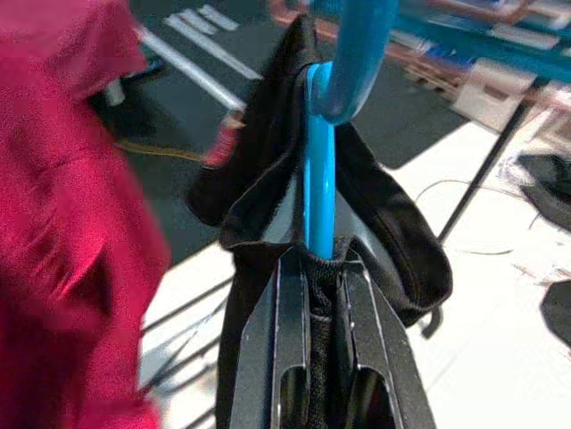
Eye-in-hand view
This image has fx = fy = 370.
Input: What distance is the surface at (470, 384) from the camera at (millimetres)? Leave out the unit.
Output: 881
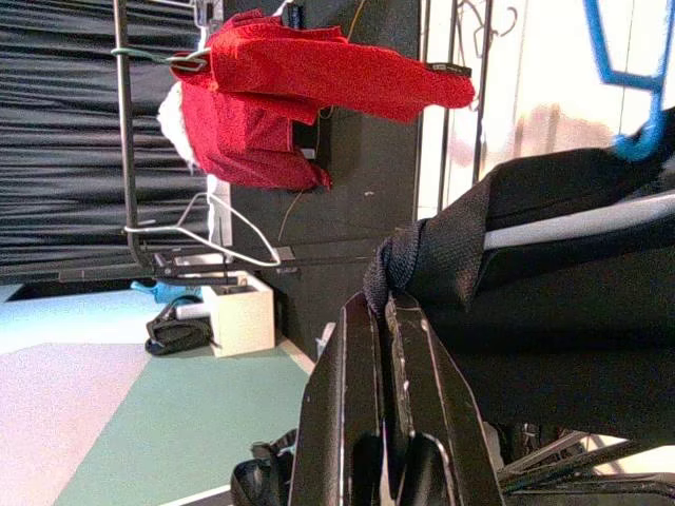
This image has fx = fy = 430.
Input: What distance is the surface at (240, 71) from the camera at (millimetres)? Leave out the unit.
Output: 727
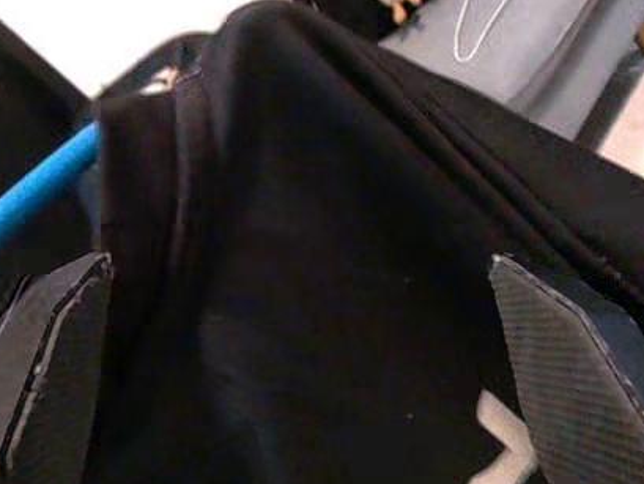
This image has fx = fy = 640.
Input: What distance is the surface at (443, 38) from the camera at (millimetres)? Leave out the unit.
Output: 1005
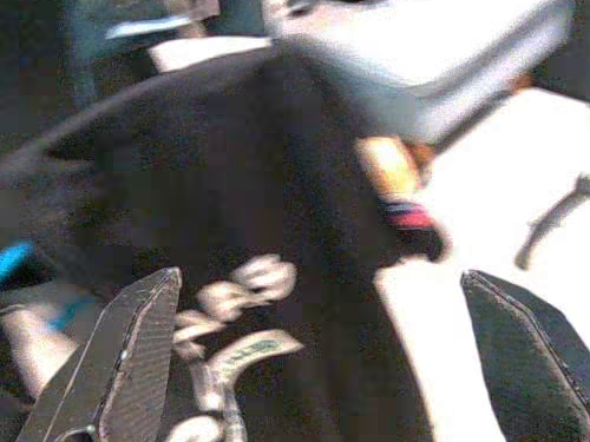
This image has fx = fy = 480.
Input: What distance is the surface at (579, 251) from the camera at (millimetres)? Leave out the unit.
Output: 920
